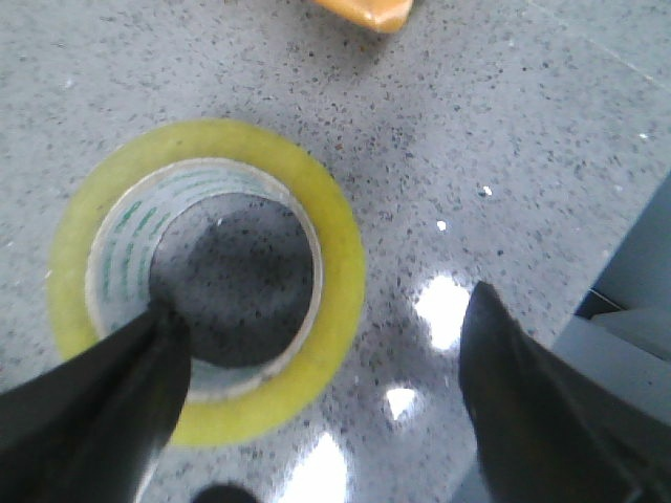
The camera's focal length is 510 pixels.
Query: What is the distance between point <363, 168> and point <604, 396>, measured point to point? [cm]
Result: 16.0 cm
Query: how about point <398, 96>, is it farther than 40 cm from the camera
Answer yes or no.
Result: no
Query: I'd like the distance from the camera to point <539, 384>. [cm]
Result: 8.1 cm
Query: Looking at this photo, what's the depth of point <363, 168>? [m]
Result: 0.227 m
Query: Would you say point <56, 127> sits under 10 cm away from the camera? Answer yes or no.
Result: no
